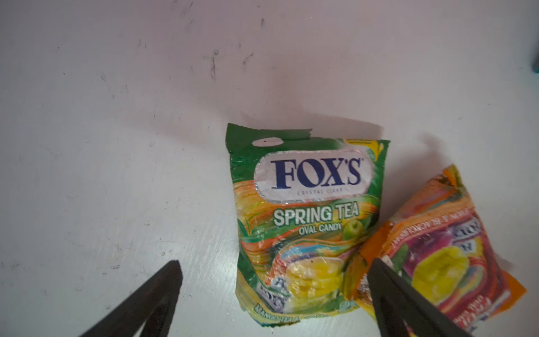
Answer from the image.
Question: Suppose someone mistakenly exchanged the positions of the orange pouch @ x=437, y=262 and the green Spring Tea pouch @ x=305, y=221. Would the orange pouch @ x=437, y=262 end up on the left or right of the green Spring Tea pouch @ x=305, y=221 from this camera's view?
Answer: left

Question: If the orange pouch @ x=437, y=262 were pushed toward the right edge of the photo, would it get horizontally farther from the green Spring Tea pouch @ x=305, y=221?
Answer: yes

